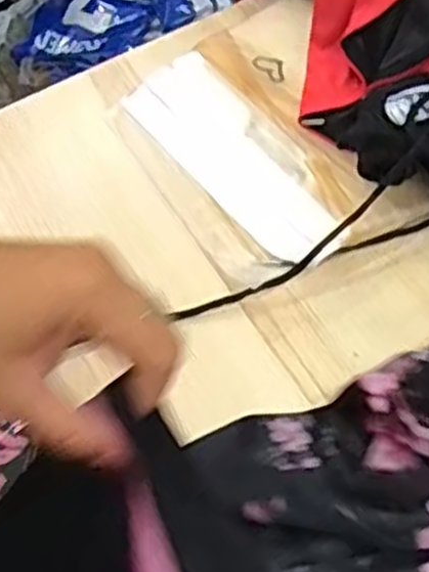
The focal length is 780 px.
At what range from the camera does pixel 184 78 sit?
23.02 inches

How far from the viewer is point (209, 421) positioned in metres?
0.452

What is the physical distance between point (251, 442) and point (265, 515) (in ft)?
0.153

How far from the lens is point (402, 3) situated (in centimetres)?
54.4

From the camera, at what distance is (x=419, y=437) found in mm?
400

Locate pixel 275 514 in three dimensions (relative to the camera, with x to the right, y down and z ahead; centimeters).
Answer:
(2.9, 11.3, 40.0)

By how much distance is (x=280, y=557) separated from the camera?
389mm

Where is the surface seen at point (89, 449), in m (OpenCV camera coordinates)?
(-0.048, 0.062, 0.297)

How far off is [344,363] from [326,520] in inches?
4.24

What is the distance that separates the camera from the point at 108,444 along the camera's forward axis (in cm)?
30.0

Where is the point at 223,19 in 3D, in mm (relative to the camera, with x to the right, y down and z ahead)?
(7, -219, 637)

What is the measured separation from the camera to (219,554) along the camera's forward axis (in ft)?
1.270

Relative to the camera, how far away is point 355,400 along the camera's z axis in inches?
17.48

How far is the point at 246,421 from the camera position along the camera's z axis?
0.448 meters
